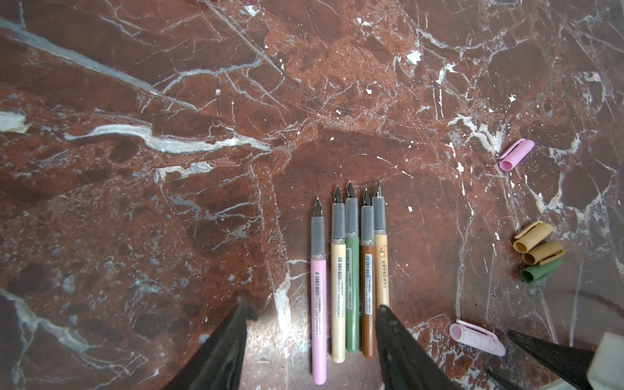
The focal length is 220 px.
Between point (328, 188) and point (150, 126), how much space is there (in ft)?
0.450

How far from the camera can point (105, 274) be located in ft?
0.439

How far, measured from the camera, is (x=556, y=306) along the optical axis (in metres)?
0.253

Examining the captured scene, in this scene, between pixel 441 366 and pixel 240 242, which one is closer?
pixel 240 242

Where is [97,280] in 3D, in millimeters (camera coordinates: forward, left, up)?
(132, 129, -49)

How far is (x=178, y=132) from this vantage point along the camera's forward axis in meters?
0.158

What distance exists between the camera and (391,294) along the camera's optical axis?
19.0 centimetres

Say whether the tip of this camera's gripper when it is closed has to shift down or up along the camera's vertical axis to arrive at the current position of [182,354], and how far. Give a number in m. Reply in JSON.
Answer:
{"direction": "down", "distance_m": 0.045}

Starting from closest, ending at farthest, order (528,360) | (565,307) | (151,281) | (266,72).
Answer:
(151,281) → (266,72) → (528,360) → (565,307)

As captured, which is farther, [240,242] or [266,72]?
[266,72]

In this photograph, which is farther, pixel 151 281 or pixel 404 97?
pixel 404 97

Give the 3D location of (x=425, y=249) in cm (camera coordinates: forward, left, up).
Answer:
(20.9, -11.0, -5.0)

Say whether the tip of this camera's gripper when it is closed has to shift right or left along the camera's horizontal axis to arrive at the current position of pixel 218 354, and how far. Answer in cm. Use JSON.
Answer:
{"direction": "left", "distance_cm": 2.8}

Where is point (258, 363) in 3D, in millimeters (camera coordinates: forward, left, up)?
(152, 37, -109)

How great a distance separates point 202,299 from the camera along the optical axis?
147 mm

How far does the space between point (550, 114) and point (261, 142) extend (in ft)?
1.329

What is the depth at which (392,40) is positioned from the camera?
0.771 ft

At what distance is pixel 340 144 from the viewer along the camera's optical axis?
0.197 m

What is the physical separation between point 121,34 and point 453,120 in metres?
0.311

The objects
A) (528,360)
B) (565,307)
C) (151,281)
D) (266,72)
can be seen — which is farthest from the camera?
(565,307)

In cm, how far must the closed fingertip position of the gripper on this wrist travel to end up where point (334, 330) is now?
8.4

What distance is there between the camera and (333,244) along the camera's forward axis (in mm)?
174

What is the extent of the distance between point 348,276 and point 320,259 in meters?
0.027

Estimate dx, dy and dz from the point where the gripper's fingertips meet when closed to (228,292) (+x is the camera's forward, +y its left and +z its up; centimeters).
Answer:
(5.9, 5.6, -1.4)

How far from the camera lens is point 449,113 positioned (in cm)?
24.6

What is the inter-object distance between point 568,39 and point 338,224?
1.655ft

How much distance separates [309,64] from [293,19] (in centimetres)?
4.2
